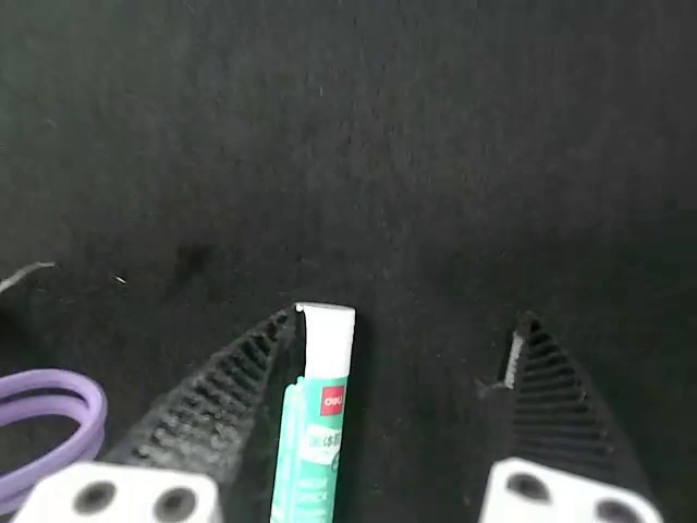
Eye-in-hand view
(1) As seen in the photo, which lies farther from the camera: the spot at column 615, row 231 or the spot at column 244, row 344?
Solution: spot at column 615, row 231
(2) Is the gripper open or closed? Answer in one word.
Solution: Open
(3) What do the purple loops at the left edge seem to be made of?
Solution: Smooth plastic or rubber
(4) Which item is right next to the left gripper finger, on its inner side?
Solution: A green and white tube-shaped item with a small red label is next to the left finger.
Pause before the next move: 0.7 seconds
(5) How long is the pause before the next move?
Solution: 0.7 seconds
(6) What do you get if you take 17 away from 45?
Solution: Taking 17 away from 45 leaves 28.
